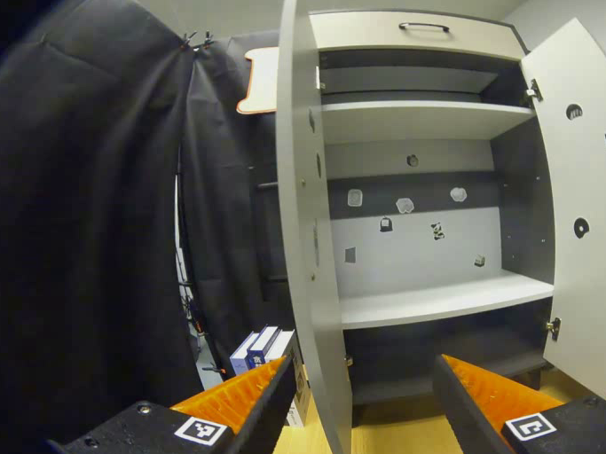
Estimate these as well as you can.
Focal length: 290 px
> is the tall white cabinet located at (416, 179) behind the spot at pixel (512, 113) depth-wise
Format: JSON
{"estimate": true}
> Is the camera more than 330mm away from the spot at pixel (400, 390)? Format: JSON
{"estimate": true}
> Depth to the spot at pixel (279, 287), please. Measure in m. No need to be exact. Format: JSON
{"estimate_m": 0.83}
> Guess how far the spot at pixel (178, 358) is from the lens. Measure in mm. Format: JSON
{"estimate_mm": 708}
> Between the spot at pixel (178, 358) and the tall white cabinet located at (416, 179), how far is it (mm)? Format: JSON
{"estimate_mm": 898}
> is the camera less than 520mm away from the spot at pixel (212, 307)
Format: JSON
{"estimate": false}
